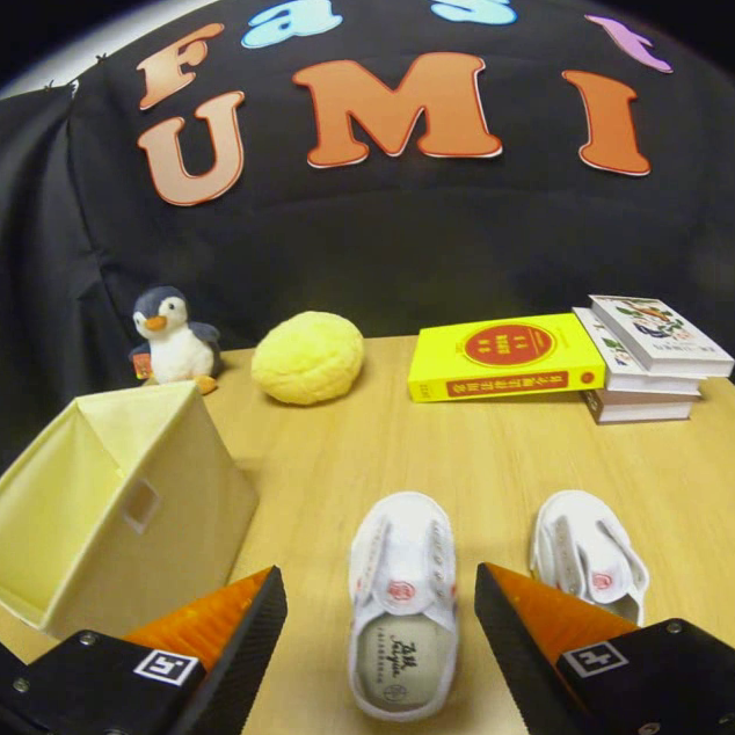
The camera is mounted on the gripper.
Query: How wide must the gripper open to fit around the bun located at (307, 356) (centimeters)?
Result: 16.3
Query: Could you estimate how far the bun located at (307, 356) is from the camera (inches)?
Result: 20.1
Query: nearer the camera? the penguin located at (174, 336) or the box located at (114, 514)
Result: box
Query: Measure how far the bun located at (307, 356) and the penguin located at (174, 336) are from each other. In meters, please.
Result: 0.273
